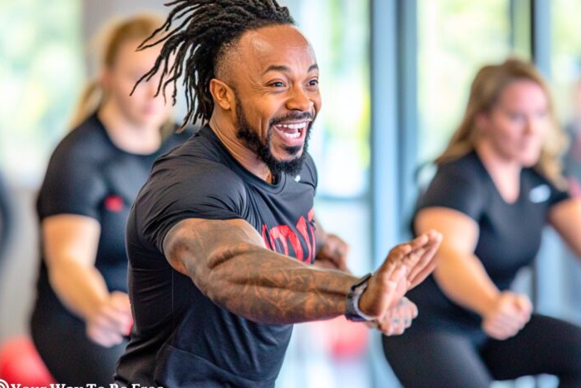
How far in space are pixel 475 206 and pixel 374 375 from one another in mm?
3341

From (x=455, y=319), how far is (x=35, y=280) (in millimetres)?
1236

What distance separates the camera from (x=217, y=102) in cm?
358

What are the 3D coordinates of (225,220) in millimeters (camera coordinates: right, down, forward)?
(-100, 41, 2954)

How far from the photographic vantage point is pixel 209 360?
3352mm

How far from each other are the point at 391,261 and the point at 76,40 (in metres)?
6.68

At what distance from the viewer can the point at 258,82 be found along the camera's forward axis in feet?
11.2

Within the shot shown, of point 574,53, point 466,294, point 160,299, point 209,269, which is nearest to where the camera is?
point 209,269

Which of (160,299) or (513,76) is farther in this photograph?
(513,76)

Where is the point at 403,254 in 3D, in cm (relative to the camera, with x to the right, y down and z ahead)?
(15, 8, 260)

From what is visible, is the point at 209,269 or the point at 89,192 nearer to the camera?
the point at 209,269

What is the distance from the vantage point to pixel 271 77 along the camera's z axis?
3387 millimetres

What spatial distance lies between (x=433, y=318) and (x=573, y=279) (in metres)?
2.43

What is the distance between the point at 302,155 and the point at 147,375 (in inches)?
21.0

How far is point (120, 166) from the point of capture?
17.7ft

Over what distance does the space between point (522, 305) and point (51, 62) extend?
4904mm

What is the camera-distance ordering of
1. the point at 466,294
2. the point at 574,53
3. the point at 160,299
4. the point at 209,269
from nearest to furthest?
the point at 209,269, the point at 160,299, the point at 466,294, the point at 574,53

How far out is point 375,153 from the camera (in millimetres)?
8318

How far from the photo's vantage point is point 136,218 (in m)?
3.22

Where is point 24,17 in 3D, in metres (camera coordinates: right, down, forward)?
(-1.28, -0.84, 9.16)

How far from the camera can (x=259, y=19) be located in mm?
3592

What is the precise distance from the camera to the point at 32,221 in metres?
9.16

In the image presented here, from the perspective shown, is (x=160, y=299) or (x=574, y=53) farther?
(x=574, y=53)
